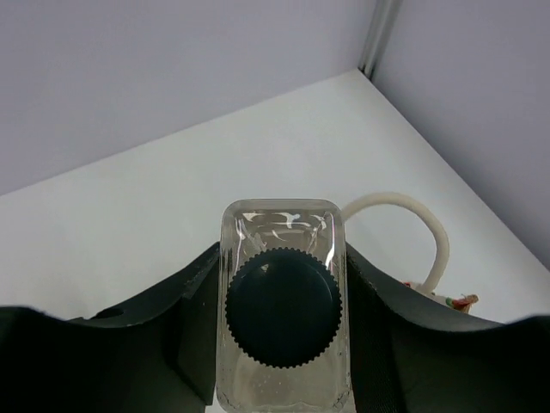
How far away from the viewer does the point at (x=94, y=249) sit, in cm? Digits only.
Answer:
49.9
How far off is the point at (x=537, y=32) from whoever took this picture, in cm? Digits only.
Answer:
41.5
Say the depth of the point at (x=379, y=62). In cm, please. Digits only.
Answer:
66.8
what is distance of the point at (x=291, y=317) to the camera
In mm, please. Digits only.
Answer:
98
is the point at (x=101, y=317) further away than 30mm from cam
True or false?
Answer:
True.
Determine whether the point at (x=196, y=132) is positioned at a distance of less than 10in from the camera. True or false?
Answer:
False.
